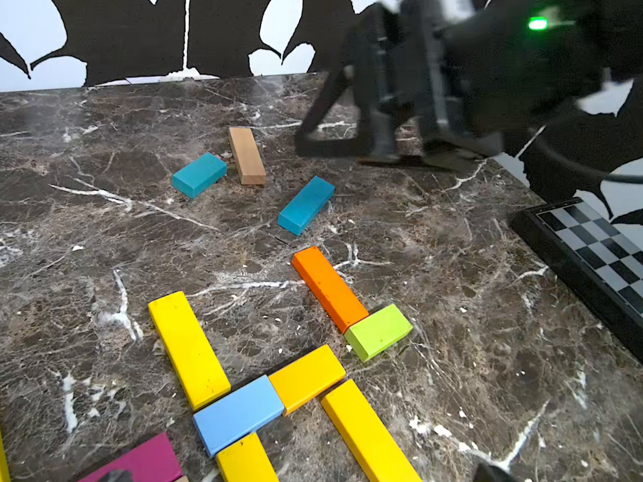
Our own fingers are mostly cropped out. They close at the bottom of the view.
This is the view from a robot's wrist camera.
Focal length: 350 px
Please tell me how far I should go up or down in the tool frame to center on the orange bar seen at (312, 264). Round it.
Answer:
5cm down
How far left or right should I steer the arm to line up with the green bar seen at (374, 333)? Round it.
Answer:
7cm right
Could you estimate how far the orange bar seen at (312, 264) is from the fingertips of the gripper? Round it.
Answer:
27cm
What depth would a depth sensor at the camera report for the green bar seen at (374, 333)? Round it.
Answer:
32cm
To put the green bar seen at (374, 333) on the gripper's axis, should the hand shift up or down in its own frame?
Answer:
down
